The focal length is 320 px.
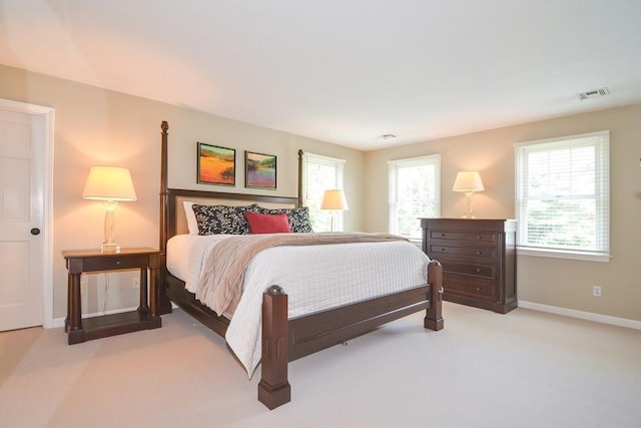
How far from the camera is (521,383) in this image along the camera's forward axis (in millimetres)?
2125

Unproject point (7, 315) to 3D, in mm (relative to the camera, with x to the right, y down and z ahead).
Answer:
(-2844, 919, 2938)

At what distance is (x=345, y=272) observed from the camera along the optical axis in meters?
2.37

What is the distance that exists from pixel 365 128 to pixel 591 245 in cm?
305

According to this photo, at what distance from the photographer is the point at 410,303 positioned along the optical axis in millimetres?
2885

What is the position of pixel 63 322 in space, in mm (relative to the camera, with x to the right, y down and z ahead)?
(-2466, 1039, 3104)

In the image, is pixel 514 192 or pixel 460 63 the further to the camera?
pixel 514 192

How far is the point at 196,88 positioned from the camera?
326 cm

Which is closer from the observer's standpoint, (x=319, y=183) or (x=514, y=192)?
(x=514, y=192)

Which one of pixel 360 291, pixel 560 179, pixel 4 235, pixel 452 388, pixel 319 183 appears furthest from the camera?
pixel 319 183

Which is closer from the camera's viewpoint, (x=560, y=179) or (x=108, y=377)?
(x=108, y=377)

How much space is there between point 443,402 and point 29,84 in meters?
4.22

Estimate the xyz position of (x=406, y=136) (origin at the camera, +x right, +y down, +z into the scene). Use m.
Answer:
(1.34, -1.21, 5.06)

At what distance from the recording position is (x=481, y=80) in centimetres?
298

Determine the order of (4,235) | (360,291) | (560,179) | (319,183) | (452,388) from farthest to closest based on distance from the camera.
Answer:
(319,183) → (560,179) → (4,235) → (360,291) → (452,388)

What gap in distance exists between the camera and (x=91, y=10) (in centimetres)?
203

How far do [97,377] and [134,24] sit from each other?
7.75 feet

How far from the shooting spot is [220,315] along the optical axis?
7.36 feet

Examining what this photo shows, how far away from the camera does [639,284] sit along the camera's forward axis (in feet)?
11.0

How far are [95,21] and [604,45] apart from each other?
3.57 m

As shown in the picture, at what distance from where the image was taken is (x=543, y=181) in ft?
13.2

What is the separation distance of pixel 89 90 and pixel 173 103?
79 cm

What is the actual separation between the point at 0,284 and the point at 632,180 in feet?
20.6
